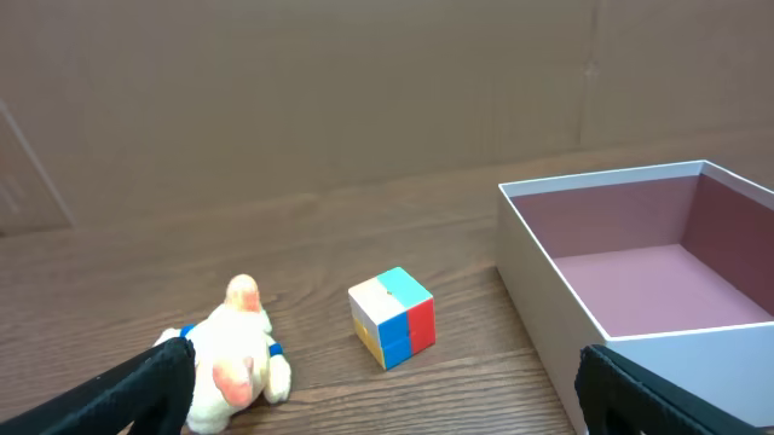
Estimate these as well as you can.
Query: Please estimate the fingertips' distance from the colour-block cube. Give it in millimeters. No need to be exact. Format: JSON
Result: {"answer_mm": 197}
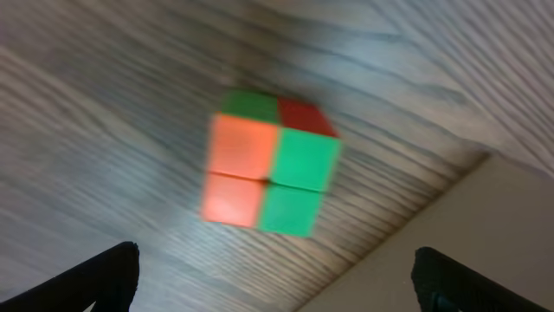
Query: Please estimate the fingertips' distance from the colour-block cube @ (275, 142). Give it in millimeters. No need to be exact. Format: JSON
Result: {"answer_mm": 43}
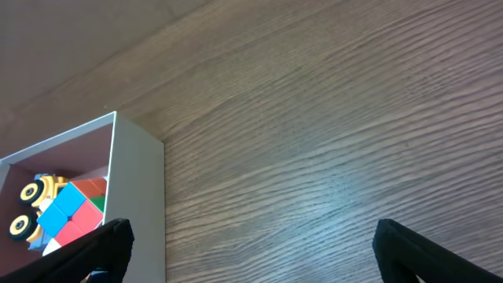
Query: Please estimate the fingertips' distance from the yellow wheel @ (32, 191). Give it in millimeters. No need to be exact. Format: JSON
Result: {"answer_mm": 368}
